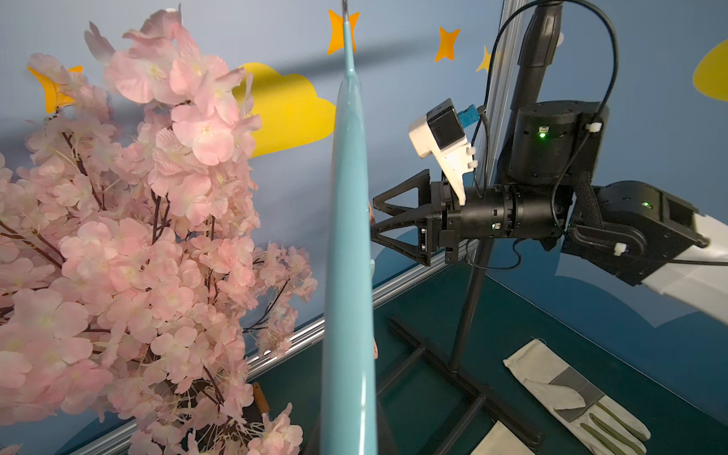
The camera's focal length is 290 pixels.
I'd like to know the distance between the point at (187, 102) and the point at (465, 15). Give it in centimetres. Best guess: 65.7 cm.
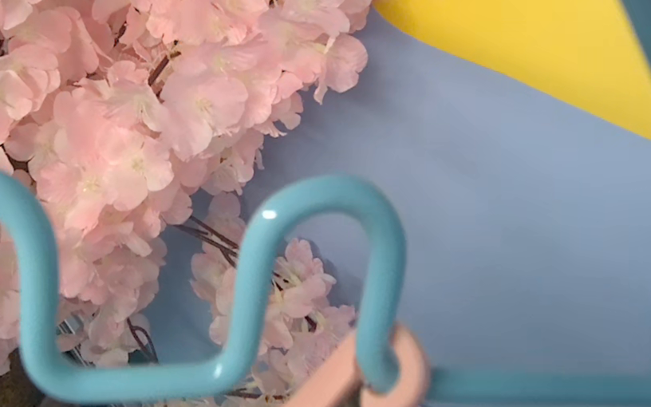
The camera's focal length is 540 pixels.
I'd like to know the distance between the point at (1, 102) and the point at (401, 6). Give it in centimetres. Best guess: 23.1 cm.
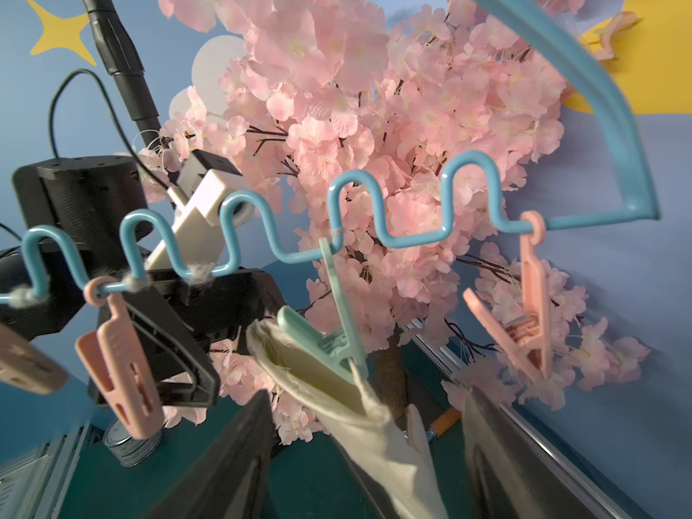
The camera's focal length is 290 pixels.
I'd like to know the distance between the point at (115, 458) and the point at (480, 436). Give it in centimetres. Best guess: 81.9 cm.
